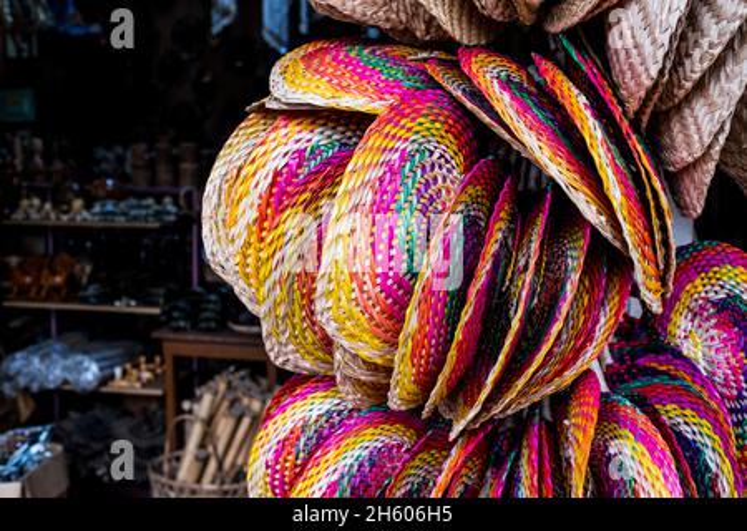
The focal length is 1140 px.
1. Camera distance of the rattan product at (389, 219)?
The camera is 107.0 centimetres from the rattan product at (389, 219).
